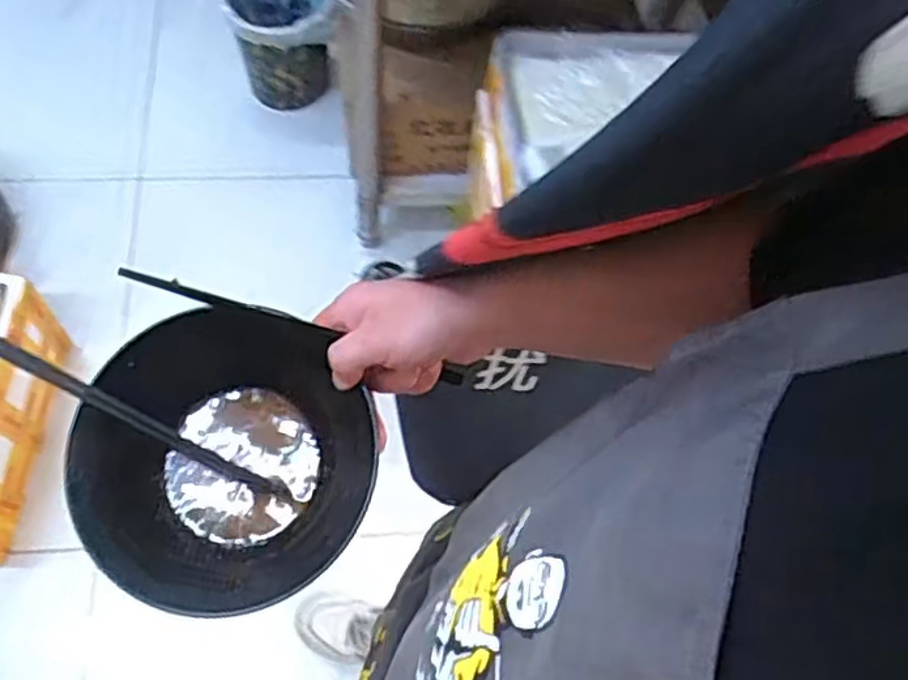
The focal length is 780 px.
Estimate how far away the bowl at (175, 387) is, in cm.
50.0
